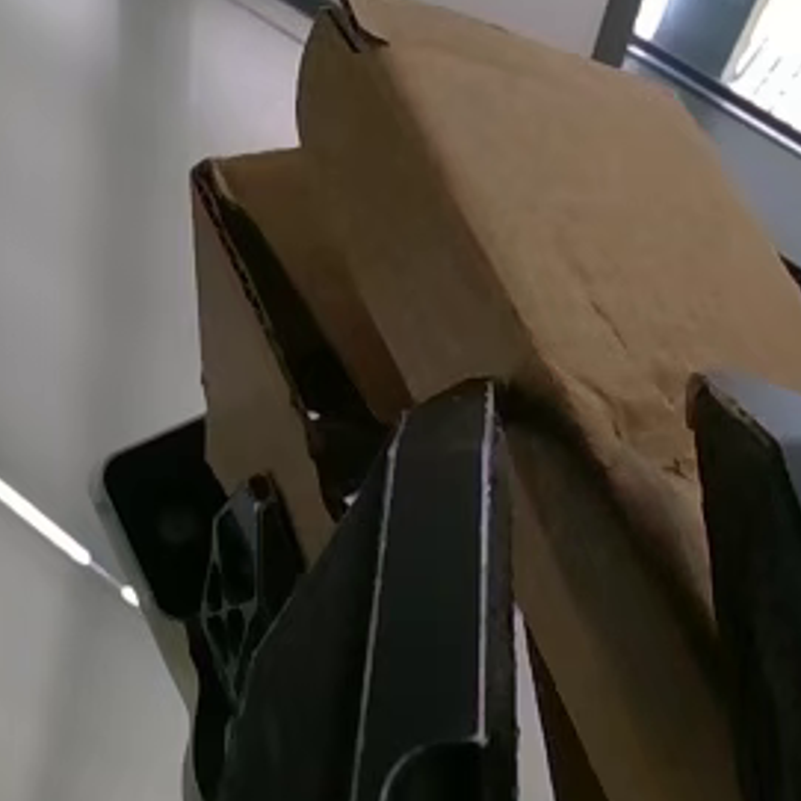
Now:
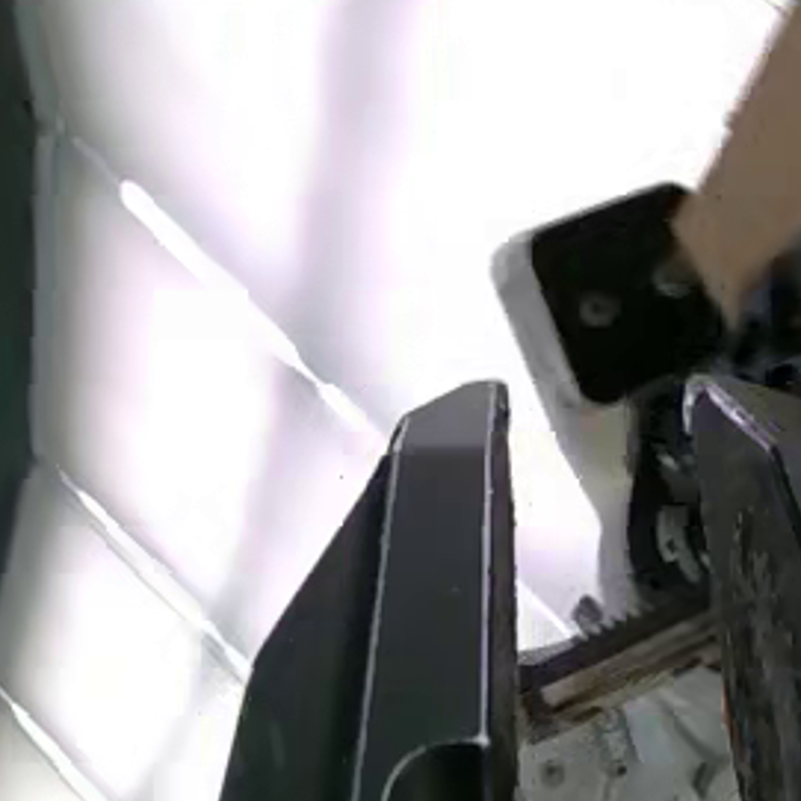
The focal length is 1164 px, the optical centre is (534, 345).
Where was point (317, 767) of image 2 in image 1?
on the gripper
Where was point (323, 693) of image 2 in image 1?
on the gripper
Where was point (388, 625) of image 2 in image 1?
on the gripper
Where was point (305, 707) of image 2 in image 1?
on the gripper
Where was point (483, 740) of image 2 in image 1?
on the gripper
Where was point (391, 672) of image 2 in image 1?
on the gripper
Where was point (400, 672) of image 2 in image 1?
on the gripper
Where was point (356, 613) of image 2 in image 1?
on the gripper
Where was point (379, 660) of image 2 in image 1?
on the gripper
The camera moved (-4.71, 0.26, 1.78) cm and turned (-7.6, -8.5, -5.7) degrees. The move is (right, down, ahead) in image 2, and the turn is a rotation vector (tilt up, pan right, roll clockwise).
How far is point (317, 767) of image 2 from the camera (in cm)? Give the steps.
Same point in image 1: it moves with the camera, so can't triangulate
Depth ≈ 6.1 cm
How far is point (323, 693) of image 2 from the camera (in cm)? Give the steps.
Same point in image 1: it moves with the camera, so can't triangulate
Depth ≈ 6.5 cm
